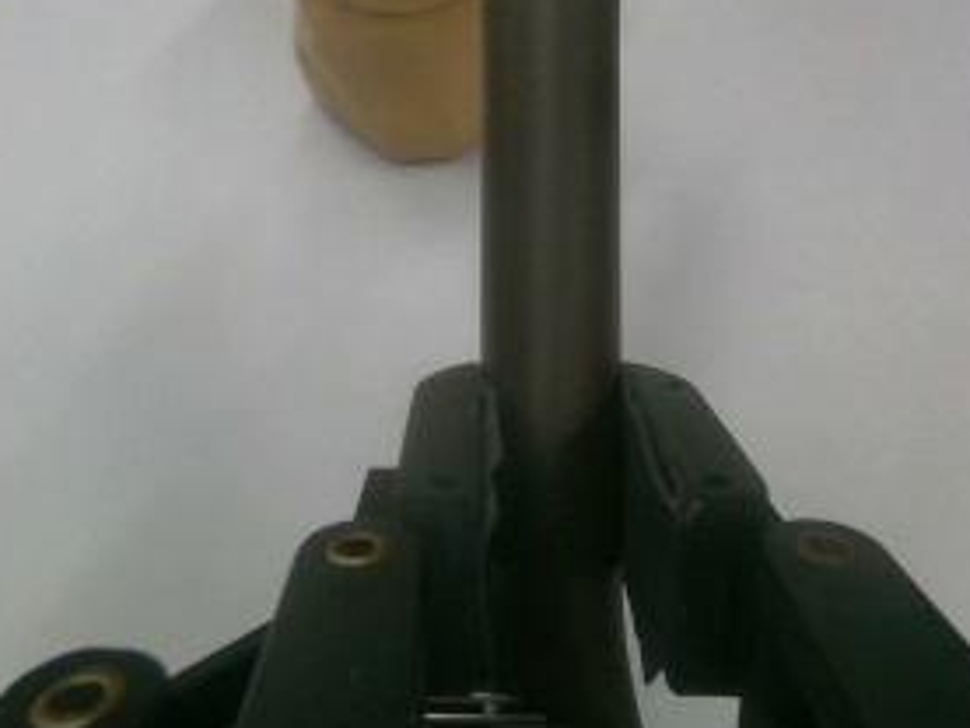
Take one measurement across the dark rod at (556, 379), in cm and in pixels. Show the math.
Actual size ≈ 1.5 cm
Endpoints: (493, 382), (619, 377)
Apparent size = √((619 − 493)² + (382 − 377)²) = 126 px
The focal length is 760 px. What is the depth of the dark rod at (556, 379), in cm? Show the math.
Distance from the camera = focal length × actual size / apparent size = 760 × 1.5 / 126 = 9.0 cm
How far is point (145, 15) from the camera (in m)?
0.273
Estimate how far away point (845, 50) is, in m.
0.273
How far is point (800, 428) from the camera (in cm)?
20.7
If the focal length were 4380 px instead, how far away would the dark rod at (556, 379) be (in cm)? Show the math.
Distance from the camera = focal length × actual size / apparent size = 4380 × 1.5 / 126 = 52.1 cm
